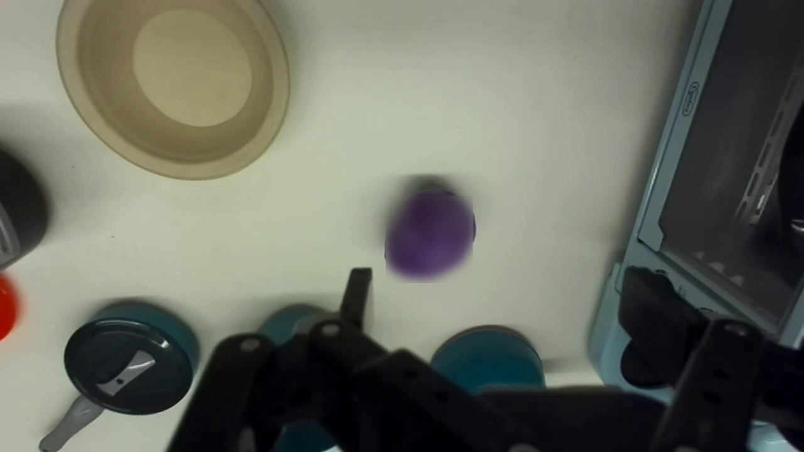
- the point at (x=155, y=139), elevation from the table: 2.0 centimetres
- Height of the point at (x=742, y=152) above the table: 9.2 centimetres
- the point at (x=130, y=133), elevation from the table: 2.6 centimetres
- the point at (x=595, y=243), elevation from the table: 0.0 centimetres
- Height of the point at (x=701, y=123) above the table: 5.8 centimetres
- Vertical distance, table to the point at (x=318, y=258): 0.0 centimetres
